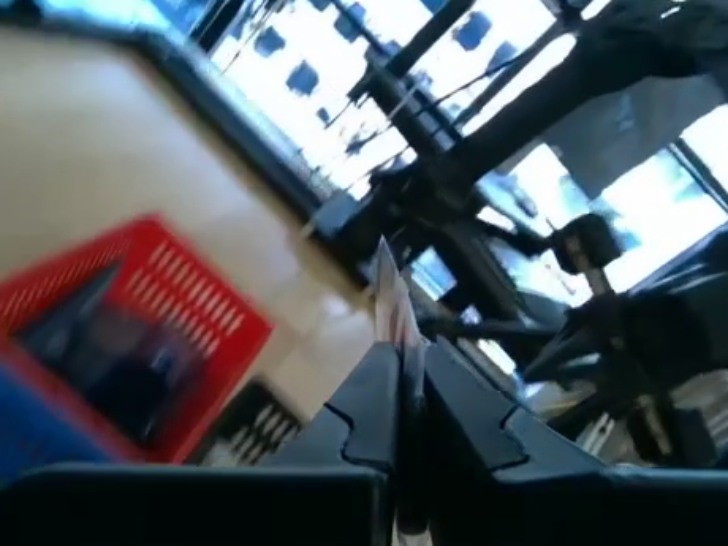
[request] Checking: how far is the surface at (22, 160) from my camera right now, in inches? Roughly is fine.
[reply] It's roughly 14 inches from the lens.
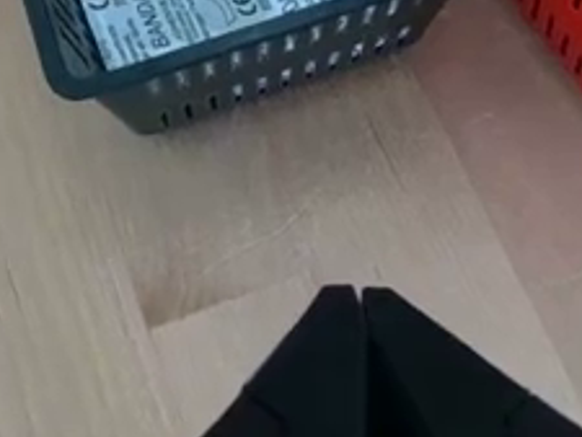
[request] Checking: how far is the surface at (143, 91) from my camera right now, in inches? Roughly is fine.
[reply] It's roughly 8 inches from the lens.
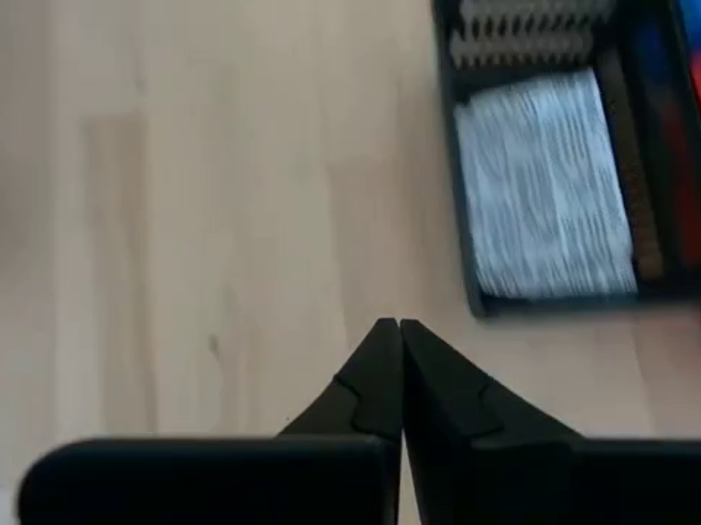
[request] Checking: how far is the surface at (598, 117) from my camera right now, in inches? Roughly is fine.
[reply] It's roughly 9 inches from the lens.
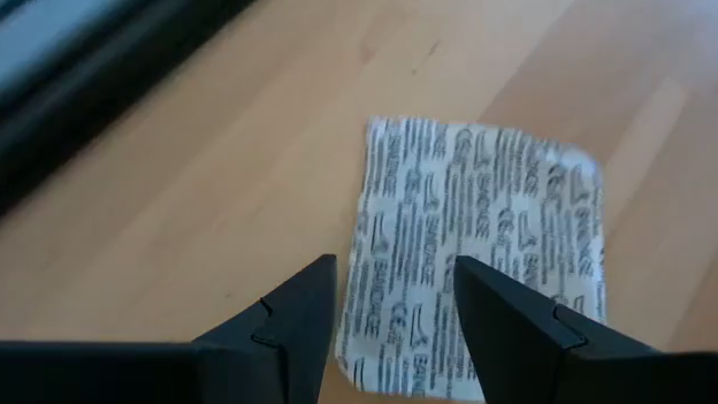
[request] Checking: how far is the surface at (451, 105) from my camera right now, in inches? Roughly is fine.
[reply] It's roughly 5 inches from the lens.
